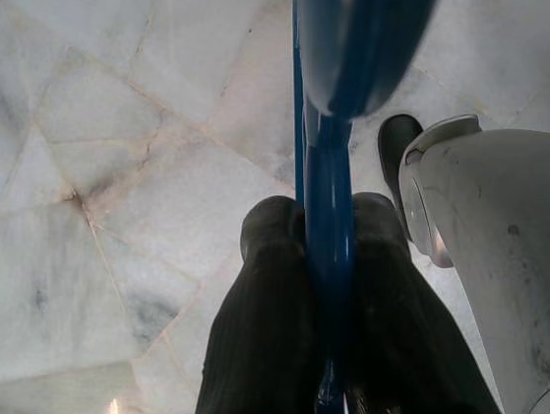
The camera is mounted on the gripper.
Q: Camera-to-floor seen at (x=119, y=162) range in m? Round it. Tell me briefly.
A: Roughly 0.65 m.
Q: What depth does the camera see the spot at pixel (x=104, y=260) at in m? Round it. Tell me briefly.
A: The camera is 0.69 m from the spot at pixel (x=104, y=260).
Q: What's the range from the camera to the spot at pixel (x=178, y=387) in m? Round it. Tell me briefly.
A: Estimated at 0.73 m.
